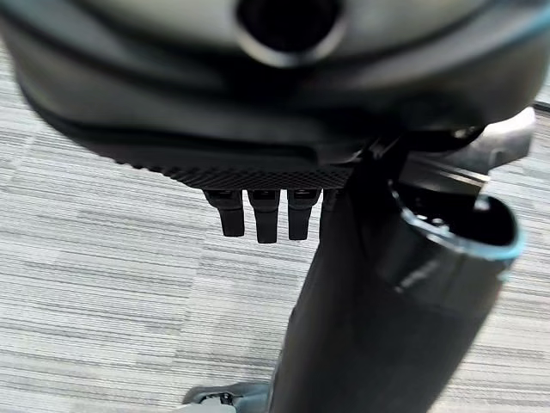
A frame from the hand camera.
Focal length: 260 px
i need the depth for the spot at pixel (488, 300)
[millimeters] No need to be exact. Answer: In camera coordinates, the spot at pixel (488, 300) has a depth of 64 millimetres.
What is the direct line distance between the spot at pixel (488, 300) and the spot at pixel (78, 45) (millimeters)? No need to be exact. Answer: A string stretched from the spot at pixel (488, 300) to the spot at pixel (78, 45) would measure 99 millimetres.
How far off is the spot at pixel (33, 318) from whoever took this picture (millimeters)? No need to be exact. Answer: From where the picture was taken, the spot at pixel (33, 318) is about 543 millimetres away.
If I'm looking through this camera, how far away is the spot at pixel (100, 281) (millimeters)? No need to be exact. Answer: From the viewpoint of this photo, the spot at pixel (100, 281) is 583 millimetres away.
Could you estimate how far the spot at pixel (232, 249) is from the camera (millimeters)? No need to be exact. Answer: The spot at pixel (232, 249) lies at roughly 647 millimetres from the camera.
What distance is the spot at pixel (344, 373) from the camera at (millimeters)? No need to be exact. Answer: In this image, the depth of the spot at pixel (344, 373) is roughly 78 millimetres.
